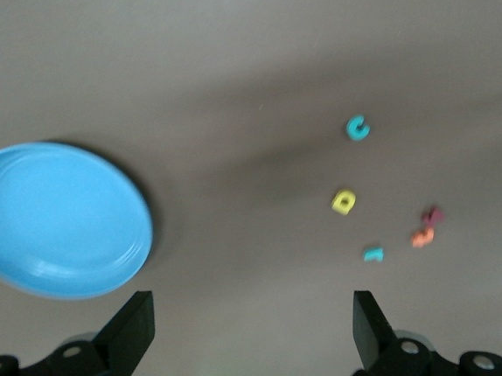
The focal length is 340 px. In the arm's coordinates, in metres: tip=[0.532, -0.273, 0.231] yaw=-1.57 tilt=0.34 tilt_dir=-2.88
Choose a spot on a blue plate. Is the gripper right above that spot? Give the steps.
Blue plate: pixel (73, 226)
Going straight down, the gripper lands at: (245, 138)
Offset right in the image ≈ -0.209 m
Offset up in the image ≈ -0.095 m
Image right, in the arm's axes = (cos(yaw), sin(yaw)) = (cos(-1.57), sin(-1.57)) = (0.001, -1.000)
Image up, in the arm's axes = (-sin(yaw), cos(yaw)) = (1.000, 0.001)
Move = offset right × image right + offset up × image up = -0.209 × (0.001, -1.000) + (-0.095) × (1.000, 0.001) = (-0.095, 0.209) m
Goal = tip + move = (0.532, -0.273) + (-0.095, 0.209) = (0.437, -0.064) m
Length of the move = √((-0.095)² + 0.209²) = 0.230 m
Lined up (within 0.02 m)? 0.230 ≥ 0.02, so no
